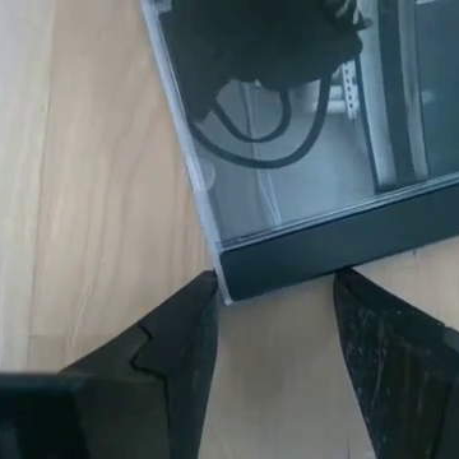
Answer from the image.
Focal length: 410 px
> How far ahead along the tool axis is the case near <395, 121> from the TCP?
1.2 in along the approach axis.
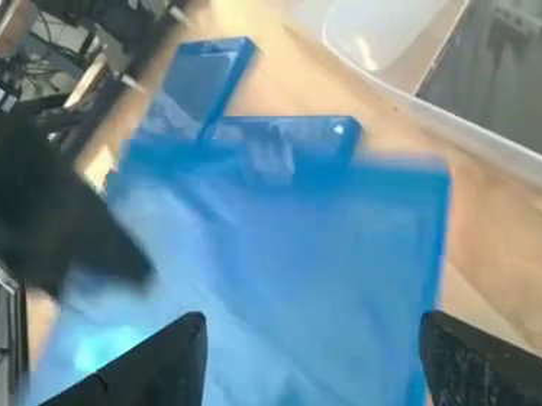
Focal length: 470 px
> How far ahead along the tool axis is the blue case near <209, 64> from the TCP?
16.5 in along the approach axis.
